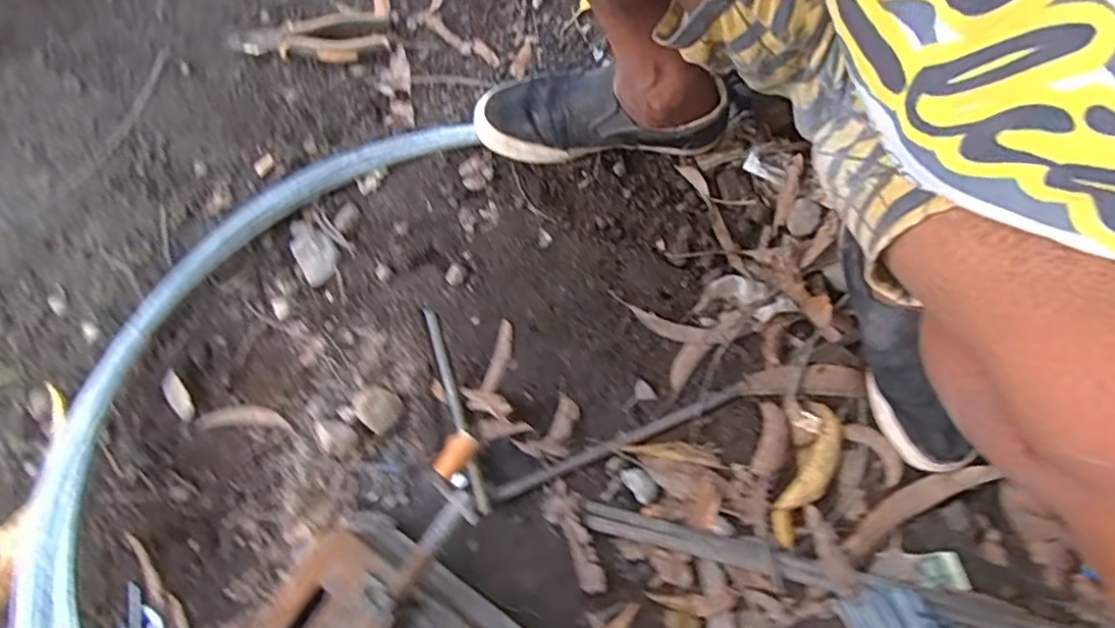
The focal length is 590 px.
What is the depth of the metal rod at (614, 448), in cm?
57.2
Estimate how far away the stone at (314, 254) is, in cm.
64.5
